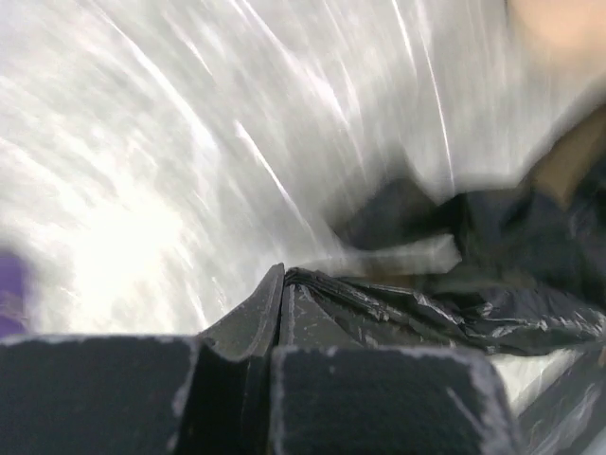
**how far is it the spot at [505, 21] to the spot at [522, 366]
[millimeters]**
425 millimetres

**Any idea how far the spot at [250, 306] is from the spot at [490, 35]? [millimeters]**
492 millimetres

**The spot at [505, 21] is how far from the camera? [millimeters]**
449 millimetres

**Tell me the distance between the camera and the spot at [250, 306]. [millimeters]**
99 millimetres

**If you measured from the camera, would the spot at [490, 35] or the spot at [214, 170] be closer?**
the spot at [214, 170]

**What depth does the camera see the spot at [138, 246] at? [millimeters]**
334 millimetres

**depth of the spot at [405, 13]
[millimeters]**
411 millimetres

